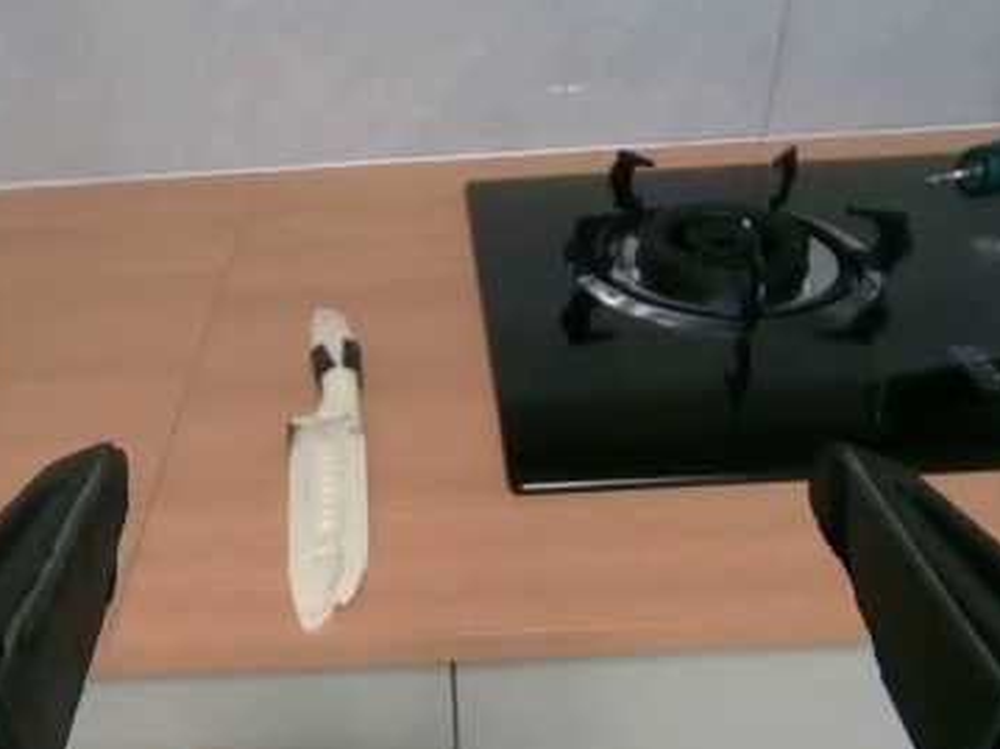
[INFO] object width the knife: 0.039 metres
